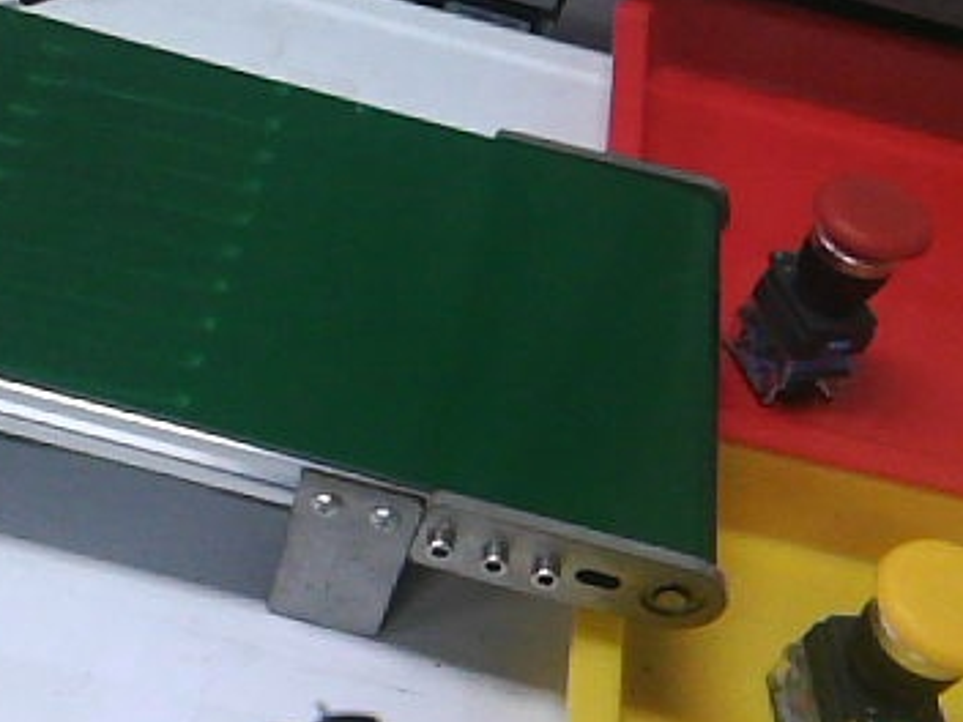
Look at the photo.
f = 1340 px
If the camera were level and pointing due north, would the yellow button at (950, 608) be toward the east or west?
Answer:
East.
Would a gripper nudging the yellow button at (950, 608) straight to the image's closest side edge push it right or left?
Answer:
Right.
